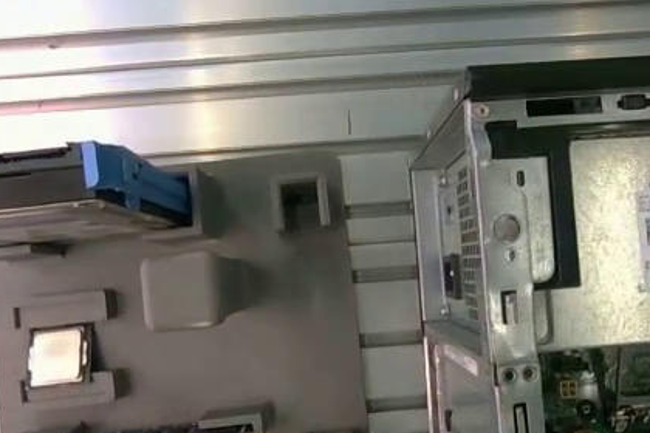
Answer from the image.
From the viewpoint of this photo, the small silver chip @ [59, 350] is 14.0 inches away.
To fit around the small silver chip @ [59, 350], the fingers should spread 1.4 inches.
